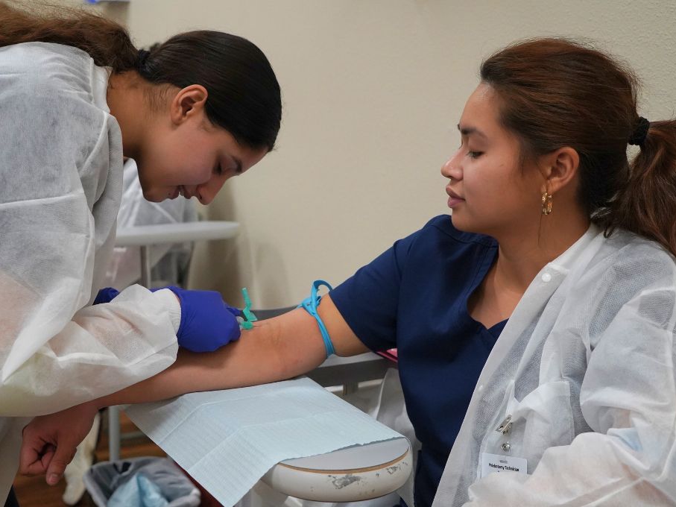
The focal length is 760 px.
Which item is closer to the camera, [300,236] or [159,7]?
[300,236]

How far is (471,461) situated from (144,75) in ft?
2.71

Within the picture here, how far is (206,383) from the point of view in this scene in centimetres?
123

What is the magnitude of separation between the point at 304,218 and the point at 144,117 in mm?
1418

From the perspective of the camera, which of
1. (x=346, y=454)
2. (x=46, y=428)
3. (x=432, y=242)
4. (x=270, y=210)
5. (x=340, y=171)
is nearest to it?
(x=346, y=454)

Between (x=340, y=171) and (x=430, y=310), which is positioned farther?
(x=340, y=171)

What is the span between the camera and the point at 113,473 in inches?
96.1

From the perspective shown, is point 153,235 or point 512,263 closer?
point 512,263

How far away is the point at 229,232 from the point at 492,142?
6.03 feet

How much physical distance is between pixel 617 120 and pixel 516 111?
0.49ft

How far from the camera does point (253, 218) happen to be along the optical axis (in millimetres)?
3091

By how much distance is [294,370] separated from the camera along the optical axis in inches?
53.4

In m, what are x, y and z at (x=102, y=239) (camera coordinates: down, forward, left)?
(-0.02, 1.10, 0.35)

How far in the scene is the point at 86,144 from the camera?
1.03m

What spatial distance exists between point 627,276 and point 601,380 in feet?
0.56

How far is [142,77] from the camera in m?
1.28

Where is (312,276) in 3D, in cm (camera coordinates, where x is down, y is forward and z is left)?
(8, 262, 9)

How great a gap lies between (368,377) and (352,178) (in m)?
0.98

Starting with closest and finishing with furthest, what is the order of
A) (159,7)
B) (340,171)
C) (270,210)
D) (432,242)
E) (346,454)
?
(346,454)
(432,242)
(340,171)
(270,210)
(159,7)

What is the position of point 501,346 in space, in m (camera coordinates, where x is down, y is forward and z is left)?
(0.14, 1.16, -0.25)

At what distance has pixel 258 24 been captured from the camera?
9.32 feet

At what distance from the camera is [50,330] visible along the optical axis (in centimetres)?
95

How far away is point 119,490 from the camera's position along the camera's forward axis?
2316 mm
